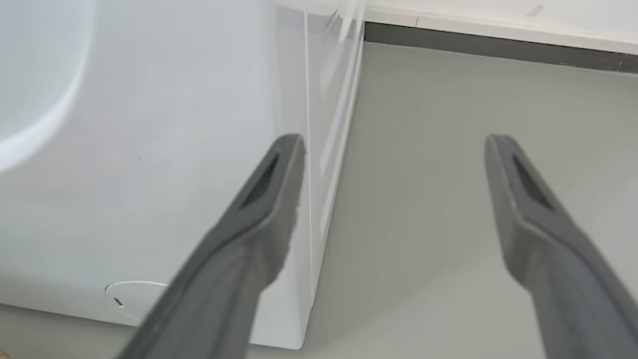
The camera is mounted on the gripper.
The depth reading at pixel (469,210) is 23.9 inches.
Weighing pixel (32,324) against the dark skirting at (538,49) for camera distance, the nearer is pixel (32,324).
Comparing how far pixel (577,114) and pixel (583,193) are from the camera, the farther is pixel (577,114).
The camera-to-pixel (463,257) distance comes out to 22.1 inches.
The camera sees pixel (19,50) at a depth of 10.3 inches.
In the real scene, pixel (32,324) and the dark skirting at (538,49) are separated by 33.5 inches, point to point.
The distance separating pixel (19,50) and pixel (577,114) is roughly 29.9 inches.
